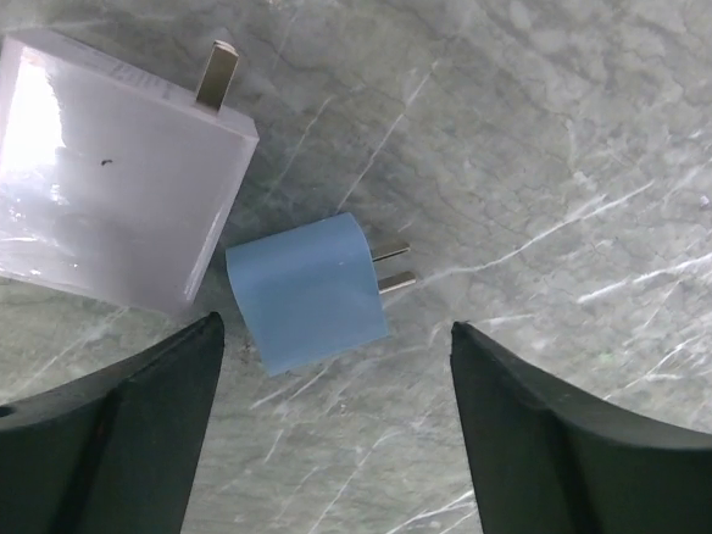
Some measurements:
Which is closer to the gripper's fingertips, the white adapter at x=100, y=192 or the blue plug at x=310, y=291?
The blue plug
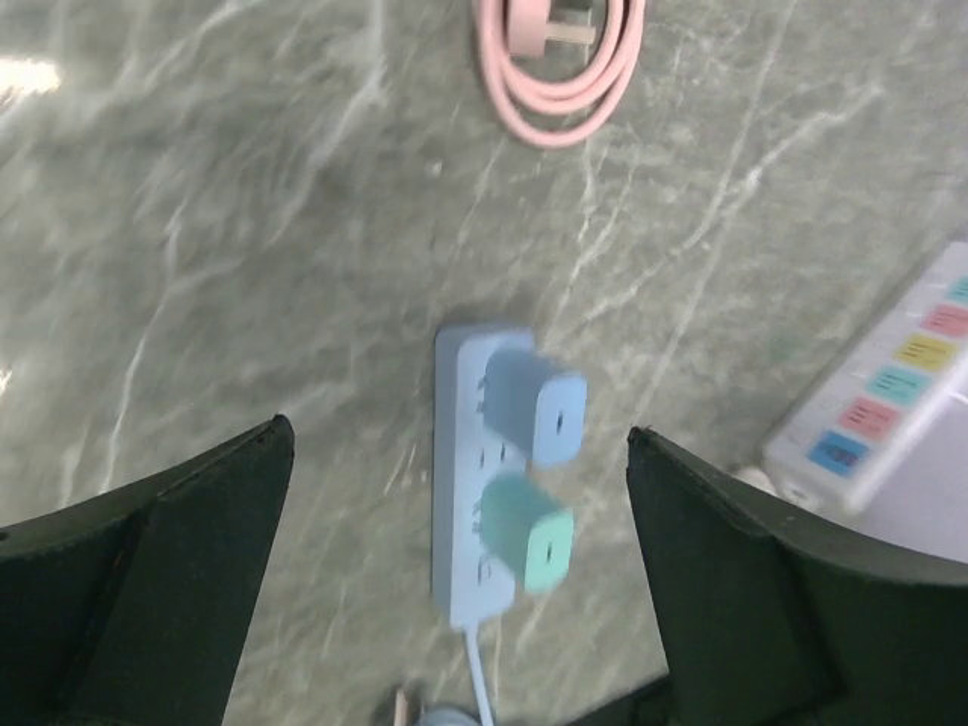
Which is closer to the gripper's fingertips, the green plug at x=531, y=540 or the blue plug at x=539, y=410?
The blue plug
